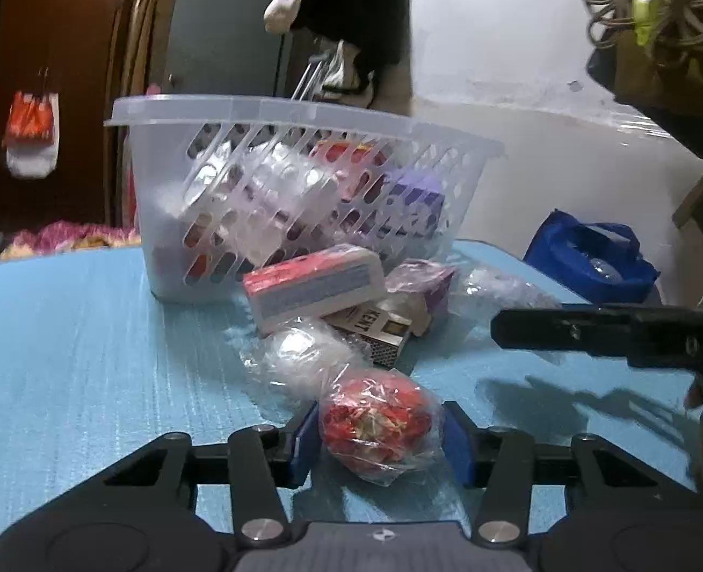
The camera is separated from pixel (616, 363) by 25.6 cm.
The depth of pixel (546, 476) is 8.4 cm.
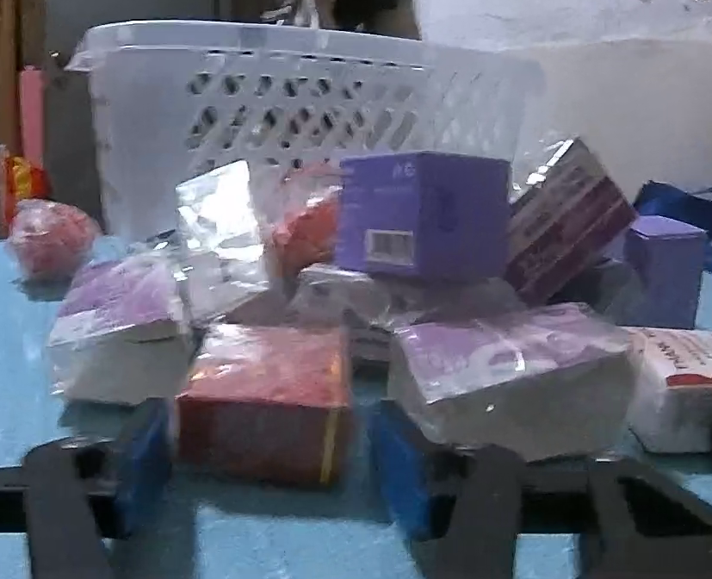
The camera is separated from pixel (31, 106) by 234.3 cm.
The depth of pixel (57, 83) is 233.6 cm.
